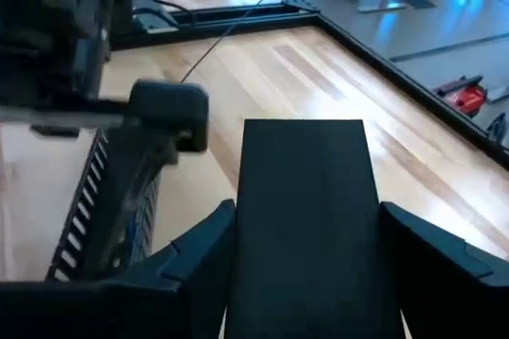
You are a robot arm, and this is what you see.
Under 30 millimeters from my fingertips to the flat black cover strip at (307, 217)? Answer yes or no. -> Yes
